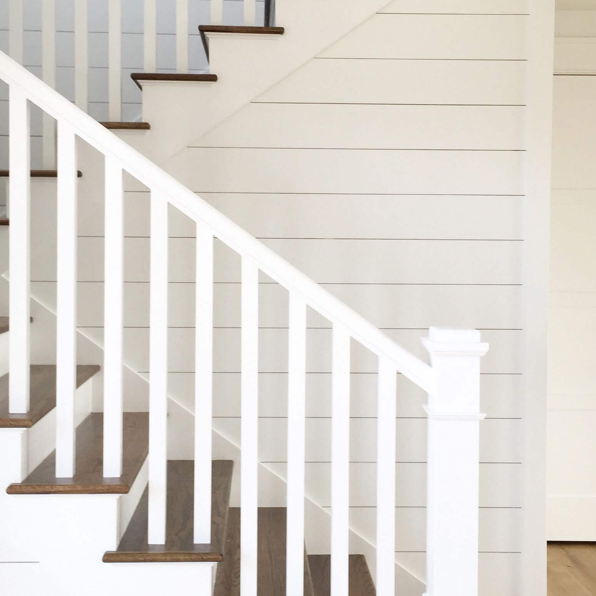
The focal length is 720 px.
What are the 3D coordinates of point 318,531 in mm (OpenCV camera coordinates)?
(72, 813, 2520)

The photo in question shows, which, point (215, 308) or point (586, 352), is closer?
point (215, 308)

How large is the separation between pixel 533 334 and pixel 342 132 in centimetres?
95

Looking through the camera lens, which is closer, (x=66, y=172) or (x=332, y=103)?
(x=66, y=172)

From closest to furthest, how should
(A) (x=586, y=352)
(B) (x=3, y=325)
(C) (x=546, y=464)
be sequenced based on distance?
(B) (x=3, y=325)
(C) (x=546, y=464)
(A) (x=586, y=352)

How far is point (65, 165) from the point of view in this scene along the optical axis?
166 centimetres

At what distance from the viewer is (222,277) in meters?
2.49

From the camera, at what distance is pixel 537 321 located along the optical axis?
2461mm

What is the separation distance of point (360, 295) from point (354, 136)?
549mm

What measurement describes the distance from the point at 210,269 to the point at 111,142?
0.37m

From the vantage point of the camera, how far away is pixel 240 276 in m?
2.44

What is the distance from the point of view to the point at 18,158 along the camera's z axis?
1658 millimetres

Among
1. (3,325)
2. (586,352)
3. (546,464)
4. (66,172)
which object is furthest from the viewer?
(586,352)

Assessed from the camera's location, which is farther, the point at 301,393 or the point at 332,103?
the point at 332,103

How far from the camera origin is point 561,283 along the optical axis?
3344 millimetres

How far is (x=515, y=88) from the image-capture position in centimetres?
243

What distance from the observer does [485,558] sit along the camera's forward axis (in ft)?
8.26

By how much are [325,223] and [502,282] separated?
0.65m

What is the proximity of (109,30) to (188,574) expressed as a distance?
1759 mm

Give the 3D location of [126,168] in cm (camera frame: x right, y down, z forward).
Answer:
(-40, -30, 168)

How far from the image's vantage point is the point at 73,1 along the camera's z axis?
332cm

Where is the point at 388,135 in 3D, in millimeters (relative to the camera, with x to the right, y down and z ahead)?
(311, -557, 2455)

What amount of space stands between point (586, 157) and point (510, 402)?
141cm
